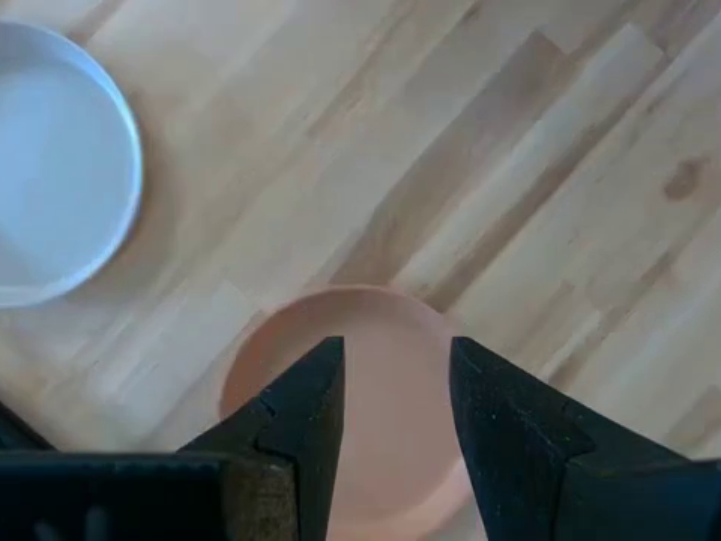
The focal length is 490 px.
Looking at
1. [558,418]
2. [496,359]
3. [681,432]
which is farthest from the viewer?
[681,432]

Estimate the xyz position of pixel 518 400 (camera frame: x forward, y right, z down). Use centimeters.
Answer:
(7.4, 2.4, 2.0)

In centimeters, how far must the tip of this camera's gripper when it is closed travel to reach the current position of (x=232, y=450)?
5.6

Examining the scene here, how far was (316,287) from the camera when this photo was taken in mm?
344

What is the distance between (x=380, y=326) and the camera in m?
0.346

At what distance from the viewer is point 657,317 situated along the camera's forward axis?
35.3cm

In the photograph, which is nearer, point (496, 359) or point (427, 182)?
point (496, 359)

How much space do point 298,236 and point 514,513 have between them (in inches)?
11.16

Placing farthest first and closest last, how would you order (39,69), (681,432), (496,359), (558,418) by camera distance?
(681,432) → (39,69) → (496,359) → (558,418)

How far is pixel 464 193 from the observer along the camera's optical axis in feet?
1.131

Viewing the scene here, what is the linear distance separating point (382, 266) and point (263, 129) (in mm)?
126

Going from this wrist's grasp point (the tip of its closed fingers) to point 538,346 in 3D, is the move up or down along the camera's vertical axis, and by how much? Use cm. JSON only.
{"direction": "down", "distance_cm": 3.5}

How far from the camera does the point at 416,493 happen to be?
35.2 centimetres

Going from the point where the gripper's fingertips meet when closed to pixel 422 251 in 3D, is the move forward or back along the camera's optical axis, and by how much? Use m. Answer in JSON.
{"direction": "forward", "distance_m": 0.236}

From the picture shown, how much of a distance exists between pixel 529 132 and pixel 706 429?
25.6 cm

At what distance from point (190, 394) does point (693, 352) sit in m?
0.367

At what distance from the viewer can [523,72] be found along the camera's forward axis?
1.123 feet

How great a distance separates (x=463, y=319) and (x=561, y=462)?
293mm

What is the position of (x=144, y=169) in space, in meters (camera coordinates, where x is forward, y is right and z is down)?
(0.335, -0.149, -0.070)

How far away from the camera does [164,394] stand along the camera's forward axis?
1.126 feet

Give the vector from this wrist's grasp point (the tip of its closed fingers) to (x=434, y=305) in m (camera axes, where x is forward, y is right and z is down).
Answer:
(0.239, 0.043, 0.005)

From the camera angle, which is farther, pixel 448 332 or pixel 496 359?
pixel 448 332

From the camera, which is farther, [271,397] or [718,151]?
[718,151]

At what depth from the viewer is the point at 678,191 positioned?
13.77 inches

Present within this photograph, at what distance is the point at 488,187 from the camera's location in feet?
1.132

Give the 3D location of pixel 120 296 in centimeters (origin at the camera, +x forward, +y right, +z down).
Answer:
(33.9, -16.8, 1.8)

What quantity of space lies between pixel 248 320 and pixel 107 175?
14.0 cm
